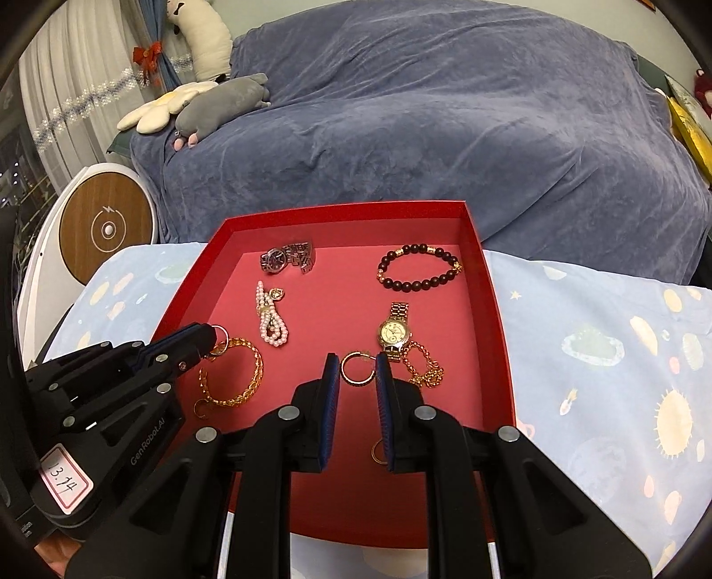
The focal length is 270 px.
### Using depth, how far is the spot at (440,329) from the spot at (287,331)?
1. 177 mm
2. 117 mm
2. 117 mm

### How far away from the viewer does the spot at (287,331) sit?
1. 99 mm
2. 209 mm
2. 209 mm

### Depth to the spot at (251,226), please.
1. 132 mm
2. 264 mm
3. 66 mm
2. 264 mm

